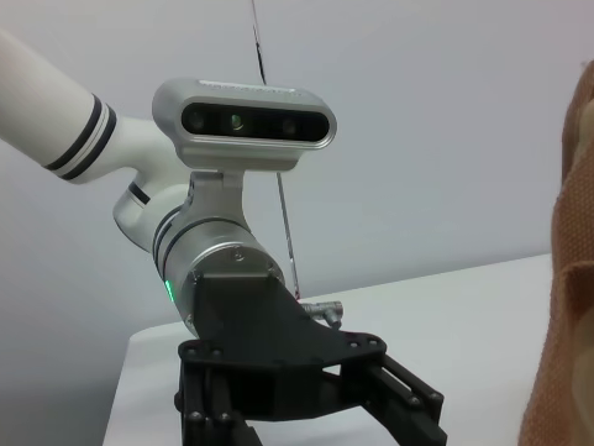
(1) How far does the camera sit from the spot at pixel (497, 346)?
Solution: around 60.4 centimetres
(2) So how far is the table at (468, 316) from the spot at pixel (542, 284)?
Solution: around 11.5 centimetres
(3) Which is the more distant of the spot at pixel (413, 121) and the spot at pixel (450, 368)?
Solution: the spot at pixel (413, 121)
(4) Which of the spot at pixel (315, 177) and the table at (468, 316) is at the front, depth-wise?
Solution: the table at (468, 316)
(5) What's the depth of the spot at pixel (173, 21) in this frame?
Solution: around 78.9 centimetres
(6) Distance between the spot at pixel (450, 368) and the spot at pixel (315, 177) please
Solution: around 32.3 centimetres
